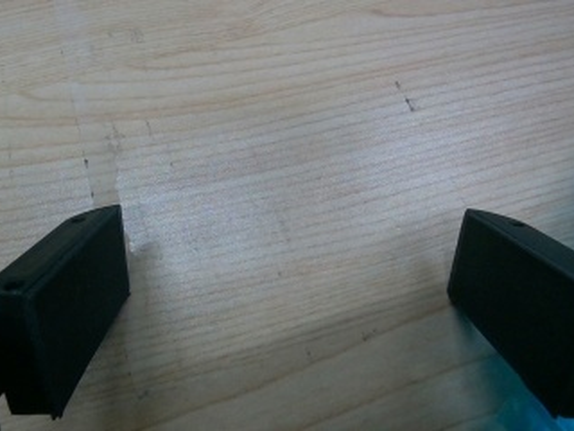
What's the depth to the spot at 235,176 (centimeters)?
About 11.3 cm
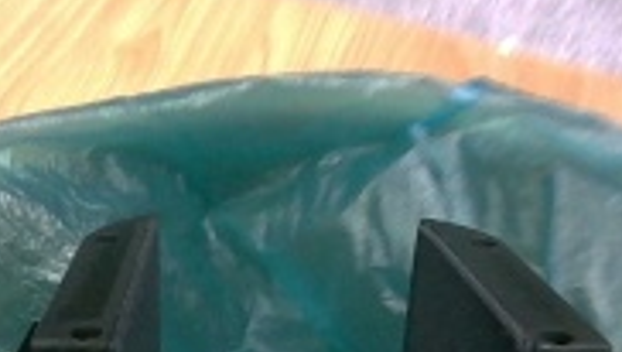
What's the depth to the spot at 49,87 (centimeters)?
About 41.7 cm
